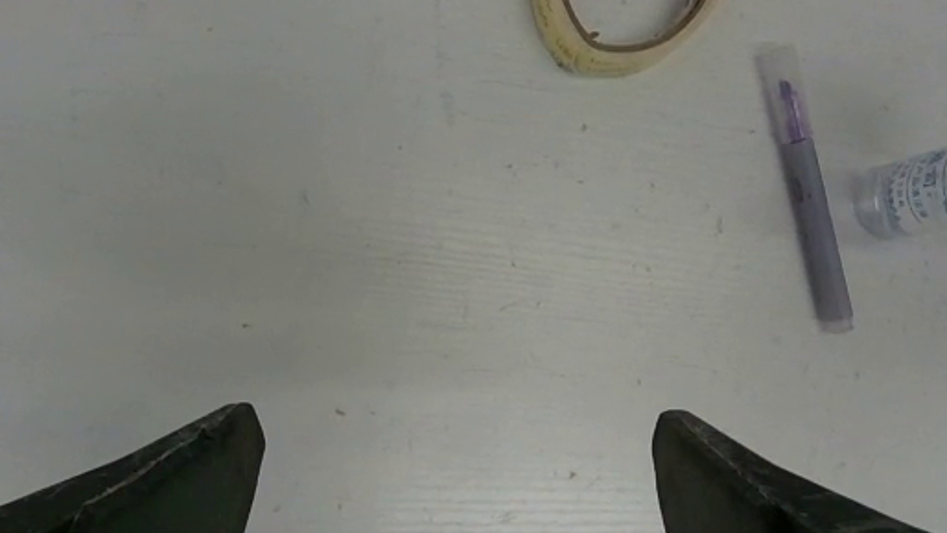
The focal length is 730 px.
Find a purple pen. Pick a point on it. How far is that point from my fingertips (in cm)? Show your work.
Where the fingertips would meet: at (453, 424), depth ≈ 14.9 cm
Purple pen: at (778, 63), depth ≈ 30.0 cm
Ahead = object depth - fingertip depth = 30.0 - 14.9 = 15.1 cm
Right of the fingertips ≈ 13.0 cm
Down from the fingertips ≈ -13.3 cm
Straight-line distance = √(ahead² + right² + down²) = √(15.1² + 13.0² + (-13.3)²) = 24.0 cm
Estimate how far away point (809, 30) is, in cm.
30.2
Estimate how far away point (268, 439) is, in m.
0.270
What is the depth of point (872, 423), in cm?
31.2
